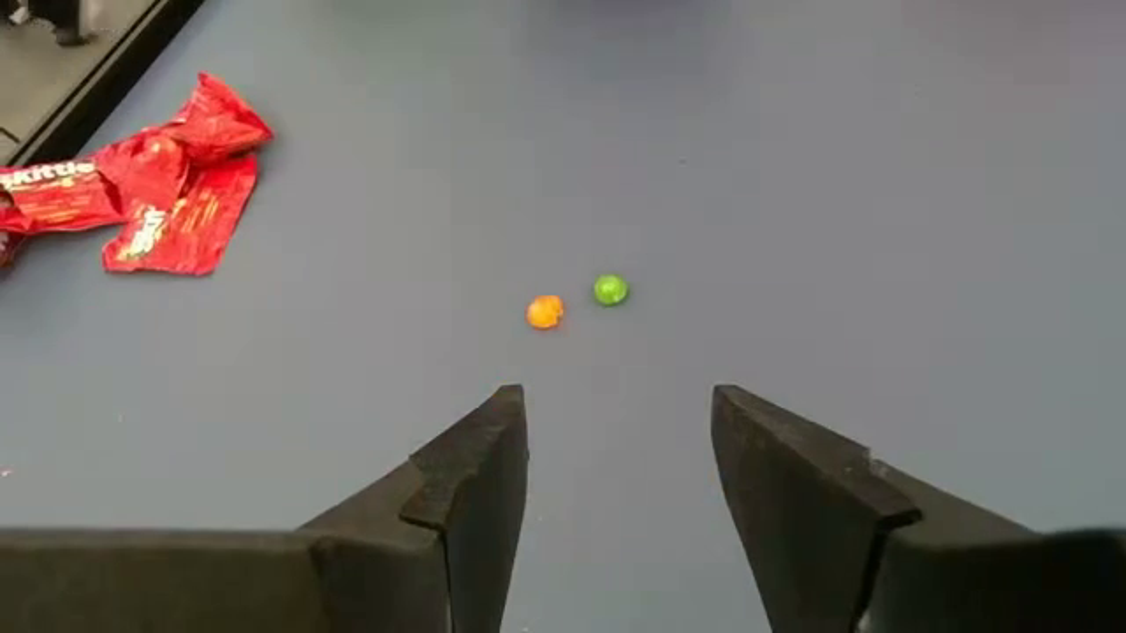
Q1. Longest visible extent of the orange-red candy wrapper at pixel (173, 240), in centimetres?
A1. about 8.0 cm

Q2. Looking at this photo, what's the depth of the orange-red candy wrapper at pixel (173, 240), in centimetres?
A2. about 31.4 cm

